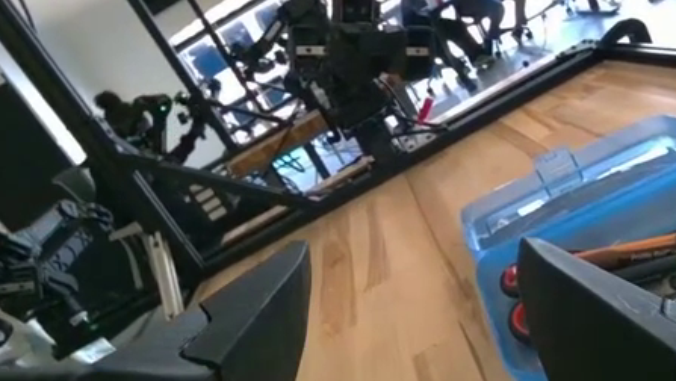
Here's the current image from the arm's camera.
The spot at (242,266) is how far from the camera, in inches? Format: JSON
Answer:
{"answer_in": 30.0}
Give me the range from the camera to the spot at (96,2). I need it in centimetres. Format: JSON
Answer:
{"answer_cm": 321.6}
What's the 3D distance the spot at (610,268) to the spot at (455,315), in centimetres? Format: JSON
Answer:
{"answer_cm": 12.5}
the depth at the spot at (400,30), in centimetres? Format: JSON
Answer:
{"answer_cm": 57.5}
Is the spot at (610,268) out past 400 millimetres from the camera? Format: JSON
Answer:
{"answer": false}
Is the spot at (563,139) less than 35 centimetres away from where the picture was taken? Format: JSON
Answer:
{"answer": false}
